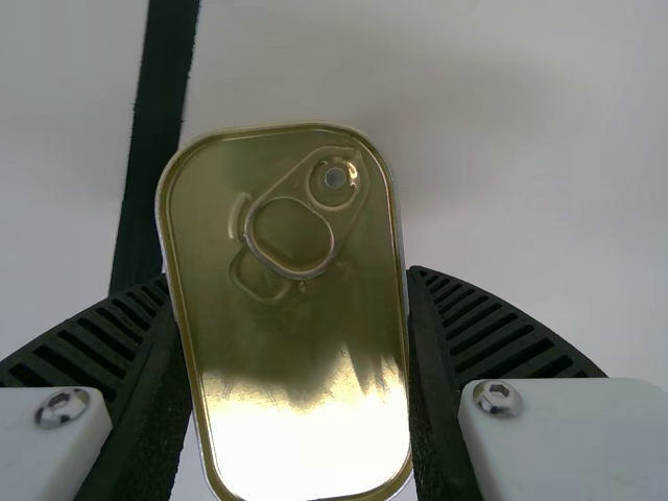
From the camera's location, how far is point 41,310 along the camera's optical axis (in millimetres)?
164

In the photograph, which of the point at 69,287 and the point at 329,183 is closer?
the point at 329,183

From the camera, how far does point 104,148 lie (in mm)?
161

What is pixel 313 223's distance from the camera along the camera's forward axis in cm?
9.6

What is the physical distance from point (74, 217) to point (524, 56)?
0.20m

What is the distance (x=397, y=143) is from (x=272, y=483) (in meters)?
0.13

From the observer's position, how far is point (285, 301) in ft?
0.32

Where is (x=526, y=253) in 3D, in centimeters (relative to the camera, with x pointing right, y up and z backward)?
(8.6, -0.2, -18.4)

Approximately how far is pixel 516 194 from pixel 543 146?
24 millimetres

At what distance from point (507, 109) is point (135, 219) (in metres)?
0.16

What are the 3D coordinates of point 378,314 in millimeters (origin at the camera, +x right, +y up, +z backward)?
(11, -16, -99)

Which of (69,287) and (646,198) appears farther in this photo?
(646,198)

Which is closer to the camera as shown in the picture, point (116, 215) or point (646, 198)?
point (116, 215)

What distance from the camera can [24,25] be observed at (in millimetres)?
154

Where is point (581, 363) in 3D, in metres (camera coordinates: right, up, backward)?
(0.045, -0.021, -0.073)

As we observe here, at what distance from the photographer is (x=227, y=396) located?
9.7 cm

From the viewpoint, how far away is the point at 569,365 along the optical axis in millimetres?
75

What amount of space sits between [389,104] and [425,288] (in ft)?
0.32

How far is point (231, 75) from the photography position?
163 millimetres

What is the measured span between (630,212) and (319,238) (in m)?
0.17

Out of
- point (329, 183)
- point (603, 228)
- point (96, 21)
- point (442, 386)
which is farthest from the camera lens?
point (603, 228)

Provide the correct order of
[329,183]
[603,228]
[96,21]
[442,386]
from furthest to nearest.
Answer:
1. [603,228]
2. [96,21]
3. [329,183]
4. [442,386]

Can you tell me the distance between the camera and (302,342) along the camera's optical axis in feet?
0.32
